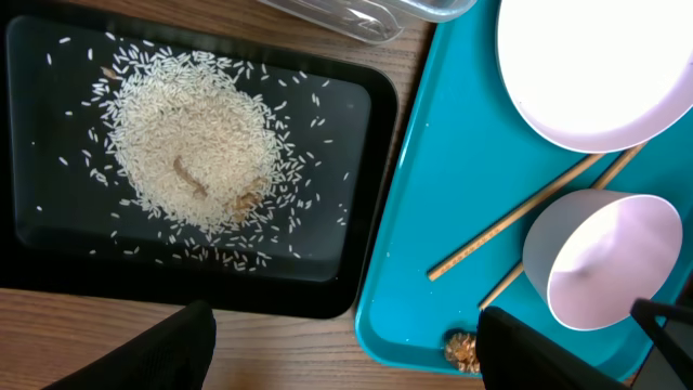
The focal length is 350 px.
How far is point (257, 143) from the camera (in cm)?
26.4
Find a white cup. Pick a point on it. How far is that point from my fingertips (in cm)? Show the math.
Where the fingertips would meet: at (344, 320), depth ≈ 9.5 cm
White cup: at (604, 237), depth ≈ 31.7 cm
Ahead = object depth - fingertip depth = 31.7 - 9.5 = 22.2 cm
Right of the fingertips ≈ 23.5 cm
Down from the fingertips ≈ 0.4 cm
Distance = √(ahead² + right² + down²) = √(22.2² + 23.5² + 0.4²) = 32.3 cm
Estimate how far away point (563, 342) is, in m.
0.353
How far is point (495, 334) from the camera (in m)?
0.085
